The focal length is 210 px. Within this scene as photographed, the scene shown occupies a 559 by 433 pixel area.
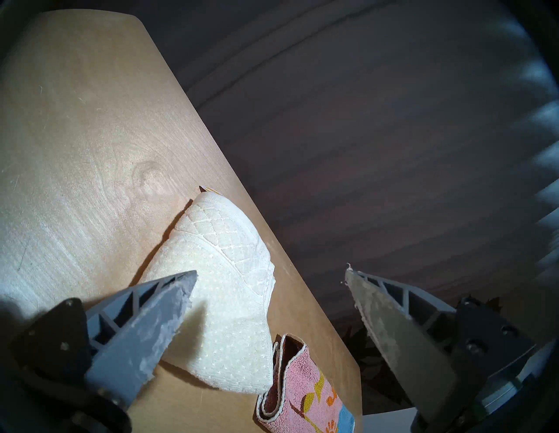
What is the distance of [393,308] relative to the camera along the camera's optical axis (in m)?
0.073

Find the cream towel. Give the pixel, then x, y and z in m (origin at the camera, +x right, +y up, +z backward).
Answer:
[224,287], at (-0.051, -0.073, -0.209)

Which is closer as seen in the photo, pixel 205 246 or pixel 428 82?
pixel 205 246

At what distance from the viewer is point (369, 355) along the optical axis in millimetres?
1155

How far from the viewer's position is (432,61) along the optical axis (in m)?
0.633

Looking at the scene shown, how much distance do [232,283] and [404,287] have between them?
0.178m

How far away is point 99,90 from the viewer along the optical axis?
7.58 inches

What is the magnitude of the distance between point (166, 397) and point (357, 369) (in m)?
0.794

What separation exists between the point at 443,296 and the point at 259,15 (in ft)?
5.595

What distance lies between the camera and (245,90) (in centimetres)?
80.2

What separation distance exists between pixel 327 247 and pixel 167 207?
971 millimetres

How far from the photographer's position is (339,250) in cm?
109.9

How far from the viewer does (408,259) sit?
1055mm

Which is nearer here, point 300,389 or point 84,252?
point 84,252

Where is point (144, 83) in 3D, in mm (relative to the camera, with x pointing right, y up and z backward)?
(-183, 183, -261)

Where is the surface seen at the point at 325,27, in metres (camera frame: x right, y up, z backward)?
(0.177, 0.661, -0.650)

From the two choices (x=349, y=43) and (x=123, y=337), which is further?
(x=349, y=43)

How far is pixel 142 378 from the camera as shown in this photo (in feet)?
0.205
